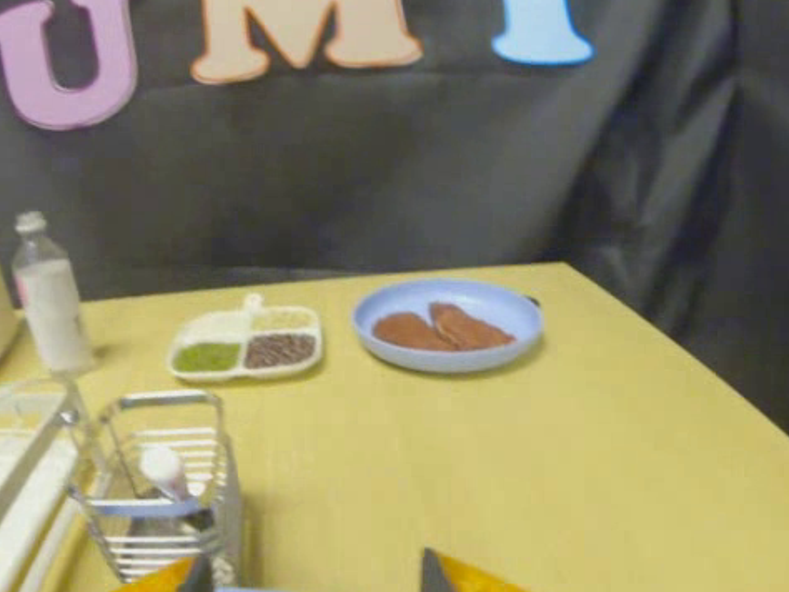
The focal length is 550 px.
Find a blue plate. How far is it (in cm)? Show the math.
Location: (485, 300)
Edges: (353, 319), (542, 332)
Size in pixels = √((542 - 353)² + (332 - 319)²) = 189 px
Physical size ≈ 20.3 cm
Distance from the camera = focal length × physical size / size in pixels = 550 × 20.3 / 189 = 59.1 cm
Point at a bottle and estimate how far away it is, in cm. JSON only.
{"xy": [47, 286], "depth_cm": 48.9}
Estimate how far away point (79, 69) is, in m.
0.692
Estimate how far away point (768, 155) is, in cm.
61.2
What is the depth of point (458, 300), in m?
0.623
